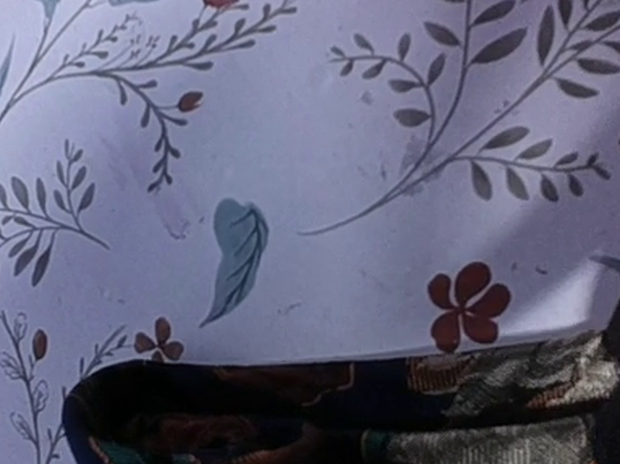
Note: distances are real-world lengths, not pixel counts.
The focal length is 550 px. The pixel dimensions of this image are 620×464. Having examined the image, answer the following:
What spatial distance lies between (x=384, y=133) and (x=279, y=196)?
26 mm

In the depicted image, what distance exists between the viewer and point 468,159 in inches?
4.15

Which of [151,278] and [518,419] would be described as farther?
[151,278]

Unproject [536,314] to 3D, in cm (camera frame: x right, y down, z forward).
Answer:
(4.3, 1.6, 9.9)

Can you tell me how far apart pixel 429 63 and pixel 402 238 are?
3.7 centimetres

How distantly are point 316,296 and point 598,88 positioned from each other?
0.235 ft

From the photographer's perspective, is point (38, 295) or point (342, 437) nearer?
point (342, 437)

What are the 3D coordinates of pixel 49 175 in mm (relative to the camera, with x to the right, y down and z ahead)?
(-70, -15, 137)

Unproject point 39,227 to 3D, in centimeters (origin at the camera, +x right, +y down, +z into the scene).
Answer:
(-7.2, -0.1, 13.6)

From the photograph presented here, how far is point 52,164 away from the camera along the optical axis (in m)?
0.137

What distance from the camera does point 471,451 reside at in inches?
3.64

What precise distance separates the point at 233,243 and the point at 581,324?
74 mm

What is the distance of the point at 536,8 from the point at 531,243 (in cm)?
4.9

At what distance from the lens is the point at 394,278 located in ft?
0.353

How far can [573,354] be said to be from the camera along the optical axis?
0.092 meters

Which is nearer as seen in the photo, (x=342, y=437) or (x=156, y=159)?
(x=342, y=437)

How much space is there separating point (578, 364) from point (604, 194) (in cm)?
3.2

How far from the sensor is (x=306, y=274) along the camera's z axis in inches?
4.45

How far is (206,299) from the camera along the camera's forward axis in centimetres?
11.9

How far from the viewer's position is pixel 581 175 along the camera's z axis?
0.098m

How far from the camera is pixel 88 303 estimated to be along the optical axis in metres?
0.129
